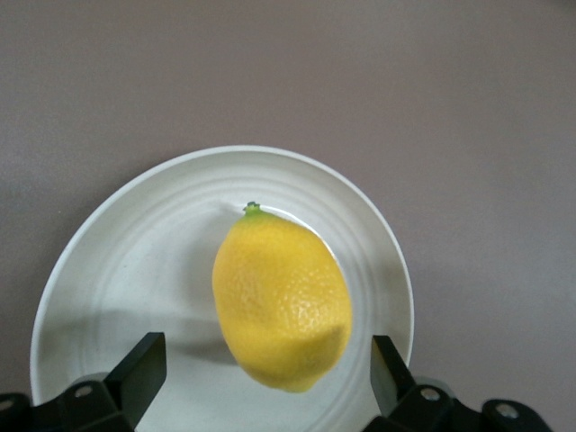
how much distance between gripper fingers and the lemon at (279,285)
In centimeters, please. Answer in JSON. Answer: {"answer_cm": 4.3}
